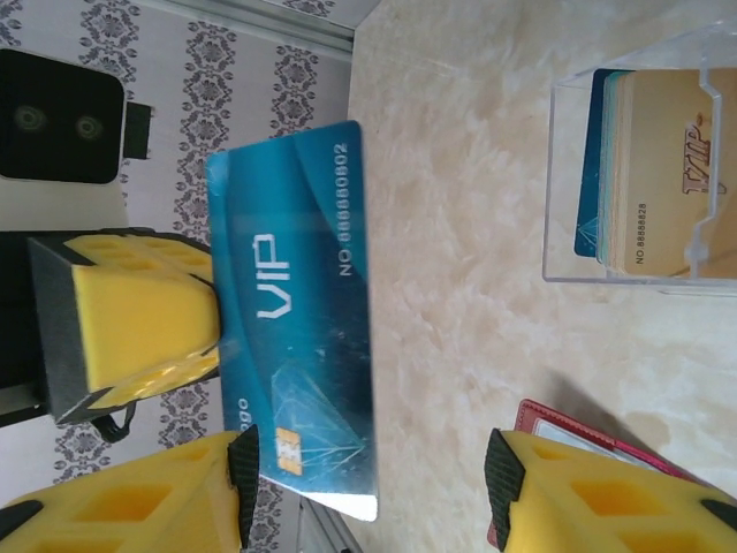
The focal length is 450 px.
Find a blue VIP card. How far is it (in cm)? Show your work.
Location: (288, 218)
Edge pixels: (283, 137), (301, 493)
Apparent size = √((301 - 283)² + (493 - 137)²) = 356 px
Actual size ≈ 8.3 cm
Distance from the camera = focal length · actual size / apparent size = 450 · 8.3 / 356 = 10.5 cm
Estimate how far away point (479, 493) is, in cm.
36.2
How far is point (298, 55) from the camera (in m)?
0.73
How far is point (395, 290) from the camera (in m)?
0.52
